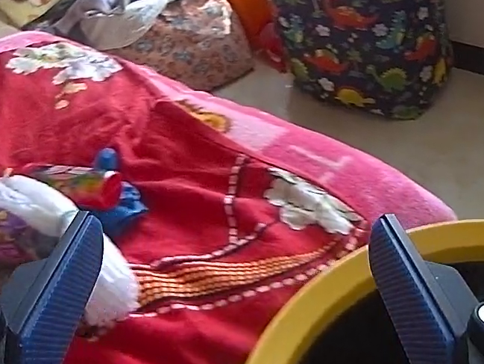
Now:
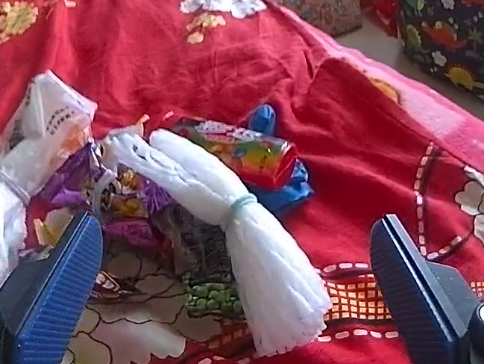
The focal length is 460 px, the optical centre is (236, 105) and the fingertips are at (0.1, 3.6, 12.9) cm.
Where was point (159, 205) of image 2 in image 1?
[18, 229]
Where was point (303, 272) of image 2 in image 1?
[116, 265]
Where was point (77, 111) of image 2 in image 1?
out of view
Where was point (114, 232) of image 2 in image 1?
out of view
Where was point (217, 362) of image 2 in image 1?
[74, 341]
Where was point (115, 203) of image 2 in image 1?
out of view
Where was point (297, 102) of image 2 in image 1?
[137, 142]
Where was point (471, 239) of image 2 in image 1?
[277, 224]
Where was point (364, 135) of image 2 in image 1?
[188, 158]
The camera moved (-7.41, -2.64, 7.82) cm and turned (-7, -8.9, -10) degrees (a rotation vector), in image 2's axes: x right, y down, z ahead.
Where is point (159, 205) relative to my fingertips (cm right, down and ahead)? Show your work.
Same point in image 1: (18, 229)
Lens distortion: too large to triangulate
Depth by eye ≈ 23.8 cm
Right of the camera ≈ -4.1 cm
Down from the camera ≈ 5.3 cm
Offset = (right, down, depth) - fingertips = (-4.1, 5.3, 23.8) - (0.1, 3.6, 12.9) = (-4.2, 1.7, 10.9) cm
Between the fingers? no
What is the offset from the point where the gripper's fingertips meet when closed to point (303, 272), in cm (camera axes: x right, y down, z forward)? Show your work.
Same point in image 1: (116, 265)
Lens distortion: too large to triangulate
Depth by eye ≈ 18.6 cm
Right of the camera ≈ 2.9 cm
Down from the camera ≈ 7.1 cm
Offset = (right, down, depth) - fingertips = (2.9, 7.1, 18.6) - (0.1, 3.6, 12.9) = (2.8, 3.5, 5.7) cm
Between the fingers? no
